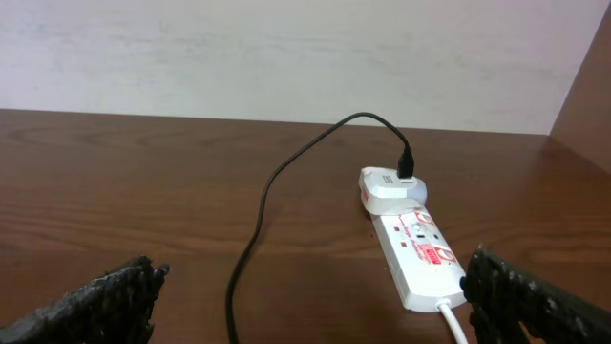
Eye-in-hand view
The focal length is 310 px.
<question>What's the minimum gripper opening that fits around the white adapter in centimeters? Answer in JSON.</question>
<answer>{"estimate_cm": 6.5}</answer>
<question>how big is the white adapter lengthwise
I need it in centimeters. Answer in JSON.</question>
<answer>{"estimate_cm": 15.8}</answer>
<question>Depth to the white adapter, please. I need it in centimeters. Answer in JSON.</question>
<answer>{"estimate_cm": 27.6}</answer>
